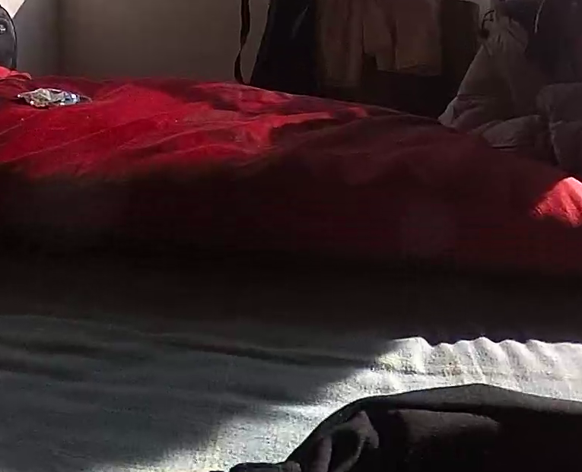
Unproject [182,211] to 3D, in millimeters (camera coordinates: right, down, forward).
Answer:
(-100, -24, 526)

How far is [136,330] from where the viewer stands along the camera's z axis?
1.390 ft

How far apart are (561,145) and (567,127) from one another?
0.092 ft

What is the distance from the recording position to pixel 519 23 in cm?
82.8

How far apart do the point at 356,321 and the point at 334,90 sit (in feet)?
4.131

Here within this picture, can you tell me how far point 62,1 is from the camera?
2.100 meters

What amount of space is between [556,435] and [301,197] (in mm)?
361

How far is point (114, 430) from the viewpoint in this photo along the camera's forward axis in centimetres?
30.9

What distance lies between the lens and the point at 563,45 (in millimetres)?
774

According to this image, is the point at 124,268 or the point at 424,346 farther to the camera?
the point at 124,268

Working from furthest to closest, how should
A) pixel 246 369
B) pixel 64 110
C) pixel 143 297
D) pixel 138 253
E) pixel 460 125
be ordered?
pixel 460 125 > pixel 64 110 > pixel 138 253 > pixel 143 297 > pixel 246 369

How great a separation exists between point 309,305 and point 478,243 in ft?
0.576

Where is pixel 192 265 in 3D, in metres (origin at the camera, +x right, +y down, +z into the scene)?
(-0.093, 0.027, 0.535)

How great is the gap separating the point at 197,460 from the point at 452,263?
32.3cm

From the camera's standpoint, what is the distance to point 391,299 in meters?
0.493

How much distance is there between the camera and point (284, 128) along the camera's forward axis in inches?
26.62

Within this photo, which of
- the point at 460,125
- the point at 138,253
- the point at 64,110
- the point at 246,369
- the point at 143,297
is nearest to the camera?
the point at 246,369

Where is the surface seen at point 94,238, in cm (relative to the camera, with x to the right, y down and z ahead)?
(-19.0, -0.3, 53.4)

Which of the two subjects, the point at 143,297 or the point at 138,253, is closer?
the point at 143,297

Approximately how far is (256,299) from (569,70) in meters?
0.624

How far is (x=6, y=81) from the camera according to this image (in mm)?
765

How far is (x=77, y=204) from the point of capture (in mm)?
530
